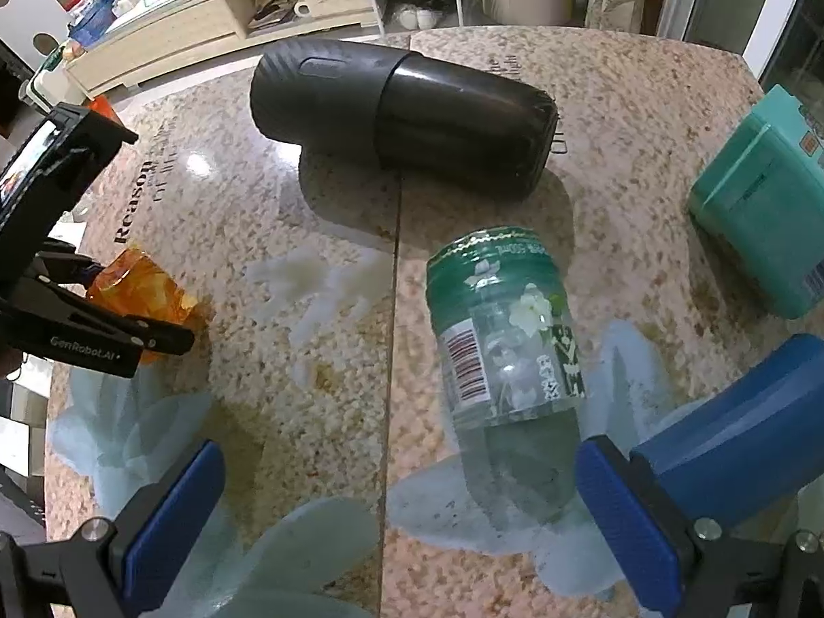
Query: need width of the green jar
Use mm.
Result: Somewhere near 58 mm.
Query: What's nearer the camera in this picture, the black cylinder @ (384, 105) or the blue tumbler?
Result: The blue tumbler.
